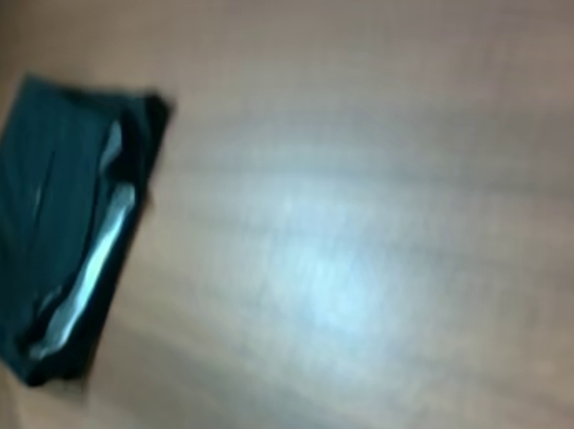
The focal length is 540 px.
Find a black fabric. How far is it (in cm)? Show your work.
Pixel: (50, 182)
Edge pixels: (4, 361), (95, 93)
Apparent span = √((95 - 4)² + (361 - 93)²) = 283 px
True span ≈ 27.4 cm
Depth = focal length × true span / apparent span = 540 × 27.4 / 283 = 52.3 cm
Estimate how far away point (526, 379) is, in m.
0.266
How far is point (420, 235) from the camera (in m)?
0.314
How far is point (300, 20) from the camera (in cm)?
40.1
